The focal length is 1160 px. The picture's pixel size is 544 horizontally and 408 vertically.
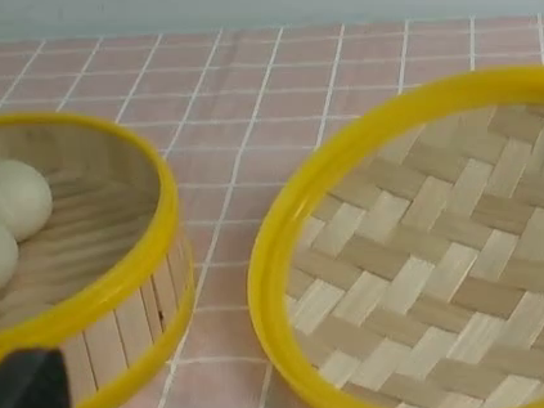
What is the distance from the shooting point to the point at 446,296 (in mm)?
565

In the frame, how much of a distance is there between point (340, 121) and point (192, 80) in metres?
0.134

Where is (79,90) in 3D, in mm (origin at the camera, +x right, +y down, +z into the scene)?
(-140, -82, 843)

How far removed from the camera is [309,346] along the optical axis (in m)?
0.563

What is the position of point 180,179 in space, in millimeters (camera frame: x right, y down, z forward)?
(-56, -15, 718)

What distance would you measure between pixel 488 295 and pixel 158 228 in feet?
0.523

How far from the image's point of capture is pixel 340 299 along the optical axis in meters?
0.582

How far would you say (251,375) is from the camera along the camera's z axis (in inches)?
22.08

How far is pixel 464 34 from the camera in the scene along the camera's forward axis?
0.830 metres

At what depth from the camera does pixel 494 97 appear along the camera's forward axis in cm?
60.6

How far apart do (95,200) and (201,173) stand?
0.086 metres

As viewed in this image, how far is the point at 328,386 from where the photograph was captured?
0.536 meters

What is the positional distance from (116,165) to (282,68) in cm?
20.6

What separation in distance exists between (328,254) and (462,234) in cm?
6.9

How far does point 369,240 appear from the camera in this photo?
0.601 m

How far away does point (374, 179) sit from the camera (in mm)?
618

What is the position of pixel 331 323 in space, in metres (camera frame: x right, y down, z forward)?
(0.029, 0.058, 0.571)

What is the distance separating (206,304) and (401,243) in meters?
0.106
